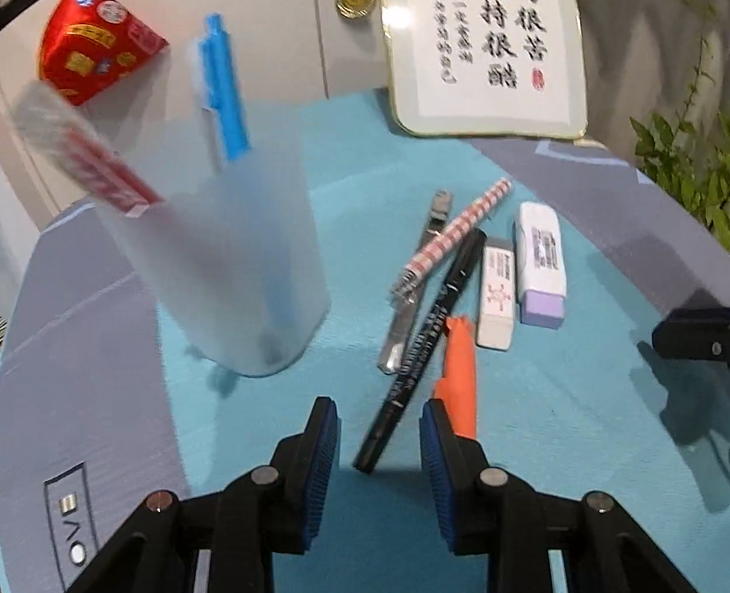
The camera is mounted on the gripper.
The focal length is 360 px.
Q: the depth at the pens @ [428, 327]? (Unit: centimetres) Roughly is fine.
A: 15cm.
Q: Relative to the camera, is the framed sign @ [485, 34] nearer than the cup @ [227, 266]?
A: Nope.
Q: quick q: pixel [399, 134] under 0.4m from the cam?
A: Yep.
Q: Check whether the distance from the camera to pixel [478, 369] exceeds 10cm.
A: Yep.
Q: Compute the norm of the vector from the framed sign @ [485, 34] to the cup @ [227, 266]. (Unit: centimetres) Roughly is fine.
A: 29cm.
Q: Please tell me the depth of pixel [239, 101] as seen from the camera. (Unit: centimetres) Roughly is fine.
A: 11cm.
